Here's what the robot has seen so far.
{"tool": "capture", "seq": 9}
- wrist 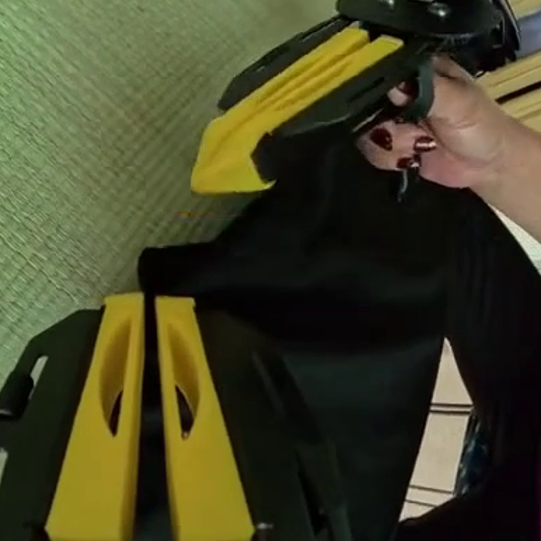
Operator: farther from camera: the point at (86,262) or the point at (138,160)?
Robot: the point at (138,160)
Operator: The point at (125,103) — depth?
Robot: 14.0 inches
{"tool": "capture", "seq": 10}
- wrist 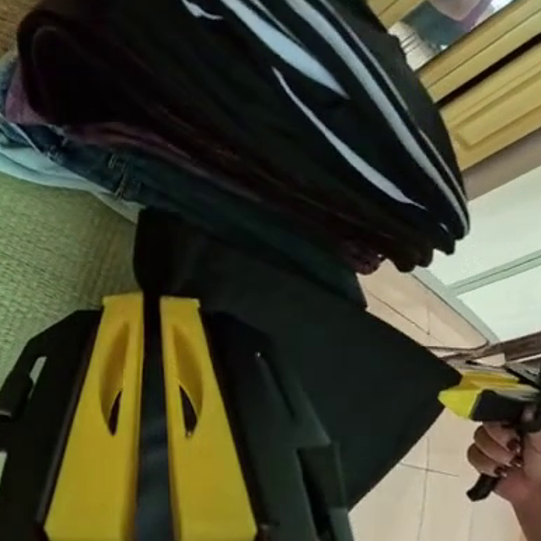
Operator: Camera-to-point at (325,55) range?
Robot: 15.0 inches
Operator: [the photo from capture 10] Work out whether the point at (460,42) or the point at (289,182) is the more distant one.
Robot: the point at (460,42)
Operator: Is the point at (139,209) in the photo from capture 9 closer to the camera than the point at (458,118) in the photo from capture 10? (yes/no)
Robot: yes
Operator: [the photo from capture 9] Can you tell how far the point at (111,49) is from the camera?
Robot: 14.1 inches
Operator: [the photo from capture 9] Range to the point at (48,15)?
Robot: 12.3 inches
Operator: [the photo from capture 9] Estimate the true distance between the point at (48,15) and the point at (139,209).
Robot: 9.1 inches
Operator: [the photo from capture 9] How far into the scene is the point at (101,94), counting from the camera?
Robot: 13.3 inches
